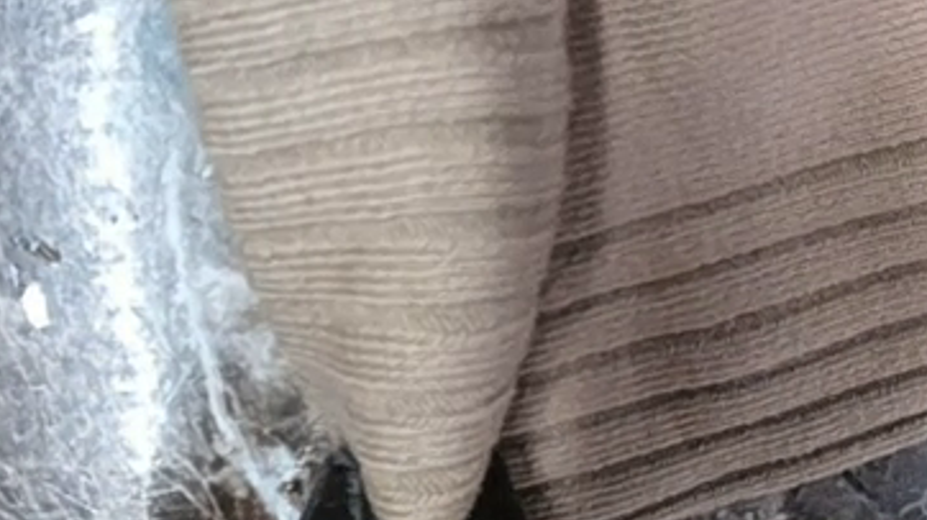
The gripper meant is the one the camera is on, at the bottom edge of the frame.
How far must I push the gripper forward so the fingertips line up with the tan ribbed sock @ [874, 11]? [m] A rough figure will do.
0.03 m.
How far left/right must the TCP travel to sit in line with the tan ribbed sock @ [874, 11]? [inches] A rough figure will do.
2 in right.
